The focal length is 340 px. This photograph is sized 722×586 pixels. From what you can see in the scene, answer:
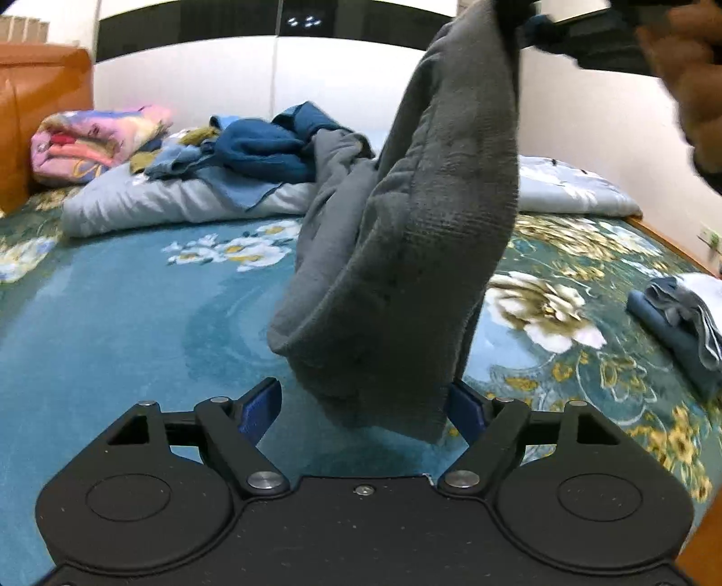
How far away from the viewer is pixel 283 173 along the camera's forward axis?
20.28 inches

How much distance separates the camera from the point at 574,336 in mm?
314

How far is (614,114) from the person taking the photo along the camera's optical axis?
152.8 centimetres

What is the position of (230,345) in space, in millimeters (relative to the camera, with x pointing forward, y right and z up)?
(284, -121, -40)

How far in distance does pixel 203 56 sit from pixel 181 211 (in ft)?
4.88

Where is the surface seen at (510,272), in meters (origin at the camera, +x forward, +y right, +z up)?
(0.425, 0.194, 0.037)

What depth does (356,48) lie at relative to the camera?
148.0 centimetres

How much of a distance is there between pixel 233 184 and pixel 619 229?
91.0 centimetres

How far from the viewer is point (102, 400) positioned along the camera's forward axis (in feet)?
0.68

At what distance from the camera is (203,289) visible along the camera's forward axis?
35.9 centimetres

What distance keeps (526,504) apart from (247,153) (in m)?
0.58

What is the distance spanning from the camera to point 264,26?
4.179 ft

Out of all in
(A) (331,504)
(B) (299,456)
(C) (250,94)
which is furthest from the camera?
(C) (250,94)

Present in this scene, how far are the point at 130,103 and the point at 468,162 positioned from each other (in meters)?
2.02

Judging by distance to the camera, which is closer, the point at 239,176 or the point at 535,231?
the point at 239,176

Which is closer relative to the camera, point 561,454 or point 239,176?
point 561,454

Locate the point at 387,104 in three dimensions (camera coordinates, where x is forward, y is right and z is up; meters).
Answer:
(1.732, 0.123, 1.142)

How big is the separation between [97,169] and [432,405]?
1.16m

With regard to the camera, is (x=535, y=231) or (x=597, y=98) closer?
(x=535, y=231)

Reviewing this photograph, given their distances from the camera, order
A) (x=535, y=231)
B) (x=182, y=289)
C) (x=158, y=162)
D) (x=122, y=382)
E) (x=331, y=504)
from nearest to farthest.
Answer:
(x=331, y=504), (x=122, y=382), (x=182, y=289), (x=158, y=162), (x=535, y=231)

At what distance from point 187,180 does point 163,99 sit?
1.44 metres

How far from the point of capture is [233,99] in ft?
4.82

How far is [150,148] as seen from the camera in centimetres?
103.2
